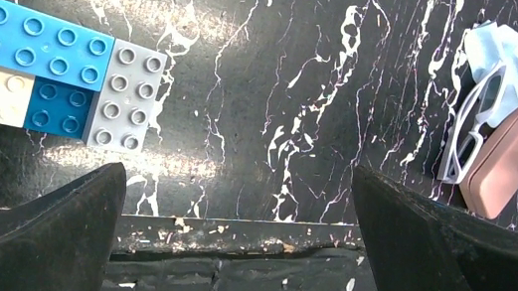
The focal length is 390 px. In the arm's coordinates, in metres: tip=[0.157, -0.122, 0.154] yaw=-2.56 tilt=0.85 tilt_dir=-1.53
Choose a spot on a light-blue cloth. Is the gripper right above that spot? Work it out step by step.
Light-blue cloth: pixel (492, 44)
Going straight down, the gripper lands at: (136, 122)
Gap right in the picture ~ 0.398 m
Gap up in the picture ~ 0.064 m
Picture right, in the arm's axes = (cos(yaw), sin(yaw)) = (cos(-2.56), sin(-2.56)) = (-0.836, -0.549)
Picture up, in the arm's axes = (-sin(yaw), cos(yaw)) = (0.549, -0.836)
Move = gap right * picture right + gap up * picture up = 0.398 * (-0.836, -0.549) + 0.064 * (0.549, -0.836) = (-0.298, -0.272) m
Target = tip + move = (0.157, -0.122) + (-0.298, -0.272) = (-0.141, -0.394) m
Length of the move = sqrt((-0.298)**2 + (-0.272)**2) = 0.403 m
Lined up (within 0.02 m)? 0.403 >= 0.02, so no
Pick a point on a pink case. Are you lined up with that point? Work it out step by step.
Pink case: pixel (505, 161)
Going straight down, the gripper lands at: (136, 122)
Gap right in the picture ~ 0.427 m
Gap up in the picture ~ -0.074 m
Picture right, in the arm's axes = (cos(yaw), sin(yaw)) = (cos(-2.56), sin(-2.56)) = (-0.836, -0.549)
Picture up, in the arm's axes = (-sin(yaw), cos(yaw)) = (0.549, -0.836)
Move = gap right * picture right + gap up * picture up = 0.427 * (-0.836, -0.549) + (-0.074) * (0.549, -0.836) = (-0.398, -0.173) m
Target = tip + move = (0.157, -0.122) + (-0.398, -0.173) = (-0.241, -0.295) m
Length of the move = sqrt((-0.398)**2 + (-0.173)**2) = 0.434 m
Lined up (within 0.02 m)? 0.434 >= 0.02, so no
